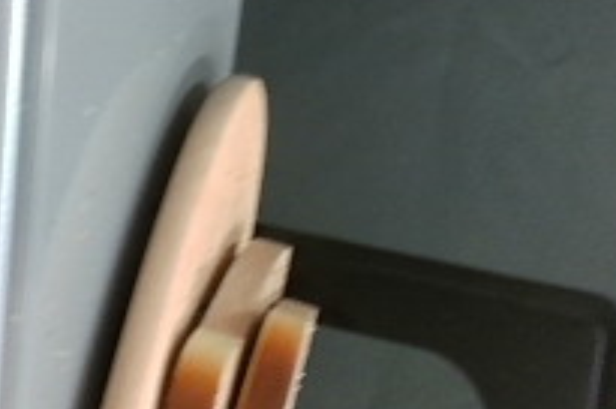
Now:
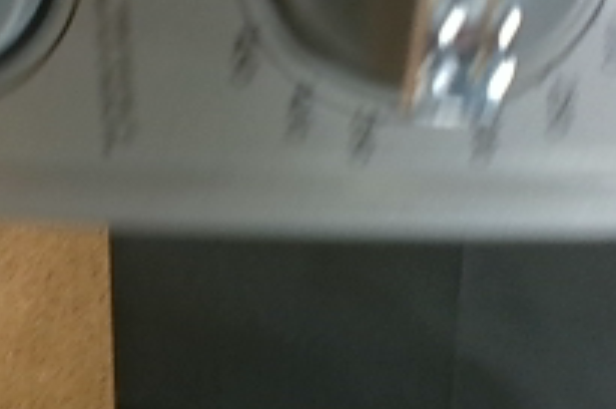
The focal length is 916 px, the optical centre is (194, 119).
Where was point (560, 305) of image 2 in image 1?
out of view
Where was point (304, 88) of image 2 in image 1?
out of view
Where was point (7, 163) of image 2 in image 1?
out of view
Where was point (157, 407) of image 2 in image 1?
out of view
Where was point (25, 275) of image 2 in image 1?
out of view
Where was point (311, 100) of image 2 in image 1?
out of view
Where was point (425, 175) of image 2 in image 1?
out of view
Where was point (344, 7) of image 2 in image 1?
out of view
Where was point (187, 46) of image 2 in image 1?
out of view
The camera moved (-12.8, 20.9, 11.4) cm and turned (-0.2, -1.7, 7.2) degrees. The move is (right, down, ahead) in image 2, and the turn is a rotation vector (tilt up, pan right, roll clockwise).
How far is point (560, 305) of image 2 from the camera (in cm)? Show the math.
In image 1: out of view, so can't triangulate
Depth ≈ 45.5 cm
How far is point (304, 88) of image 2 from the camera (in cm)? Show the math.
In image 1: out of view, so can't triangulate
Depth ≈ 10.9 cm
